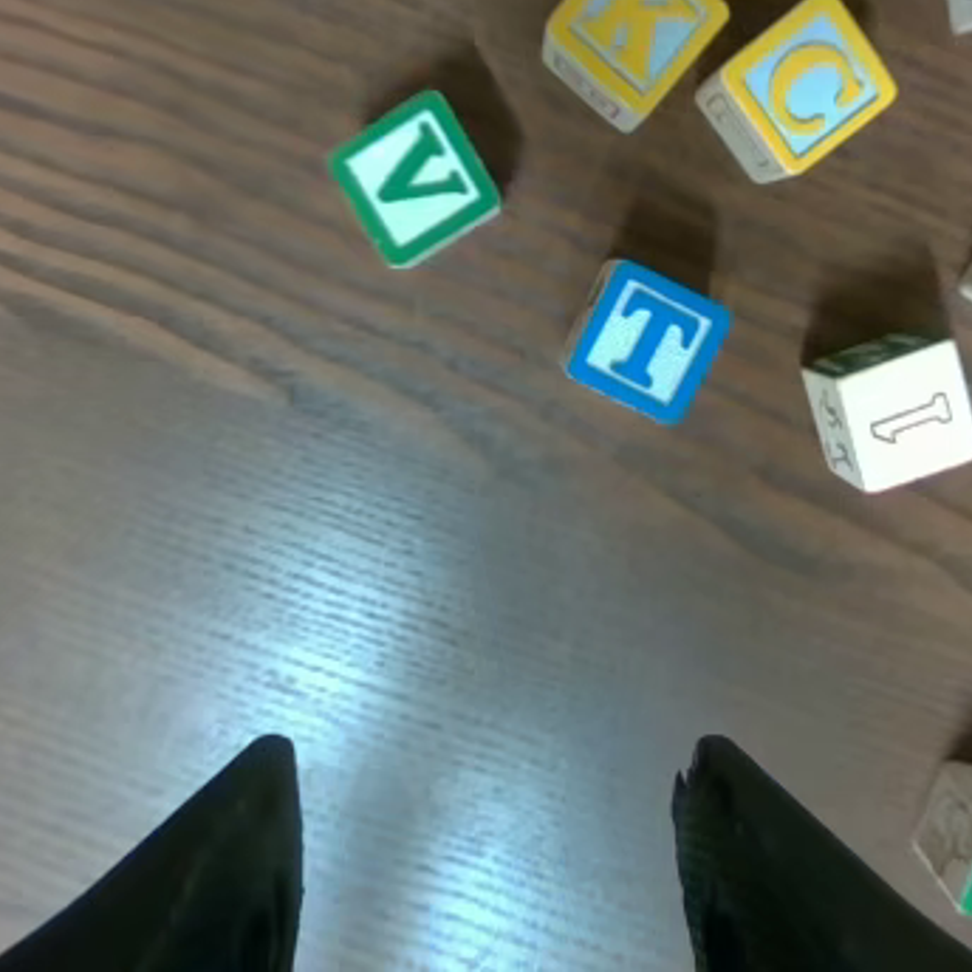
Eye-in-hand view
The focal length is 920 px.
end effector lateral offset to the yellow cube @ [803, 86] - 7.2cm right
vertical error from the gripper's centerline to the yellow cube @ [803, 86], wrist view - 5.8cm up
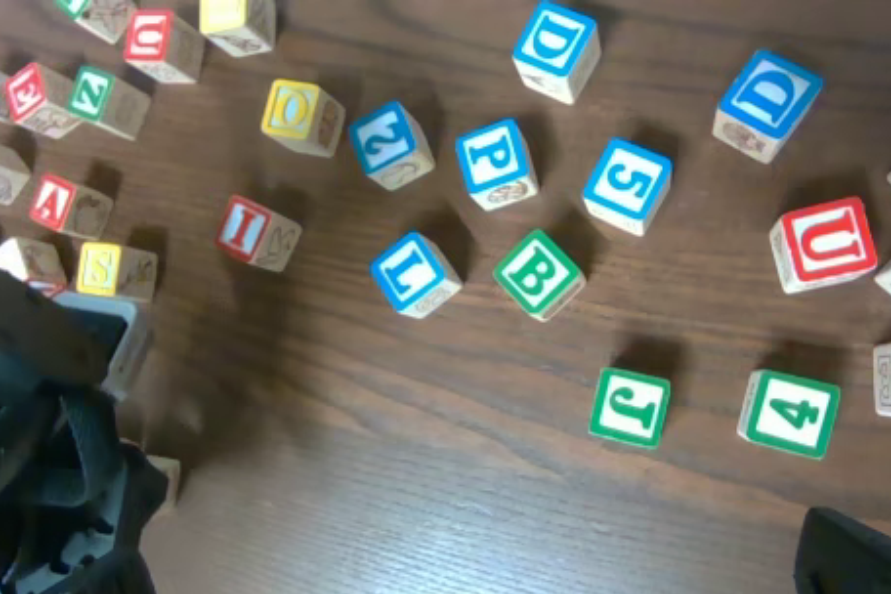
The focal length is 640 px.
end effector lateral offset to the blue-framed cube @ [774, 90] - 13.3cm right
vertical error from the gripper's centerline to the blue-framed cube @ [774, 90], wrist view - 6.0cm up
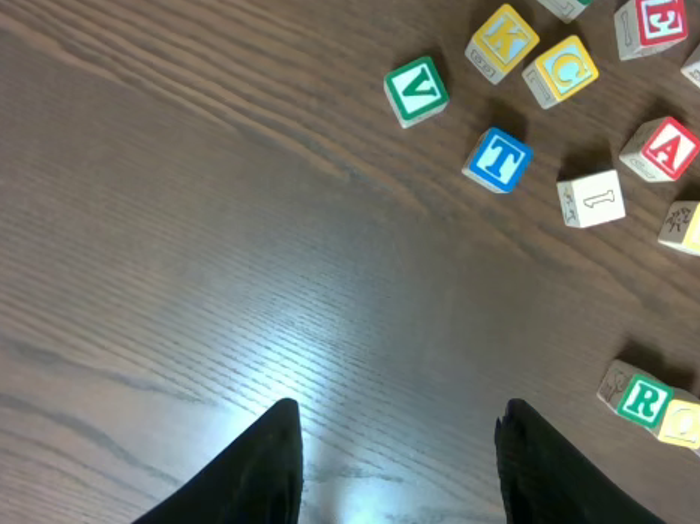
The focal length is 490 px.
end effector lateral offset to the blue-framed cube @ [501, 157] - 6.3cm right
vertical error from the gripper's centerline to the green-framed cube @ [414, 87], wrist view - 3.5cm up
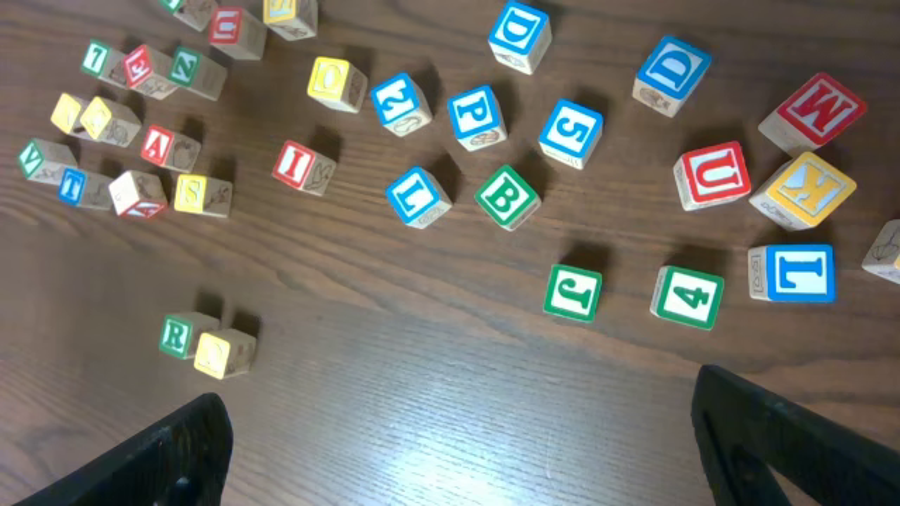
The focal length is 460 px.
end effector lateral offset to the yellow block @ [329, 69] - 8.7cm left
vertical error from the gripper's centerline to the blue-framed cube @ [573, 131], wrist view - 2.2cm up
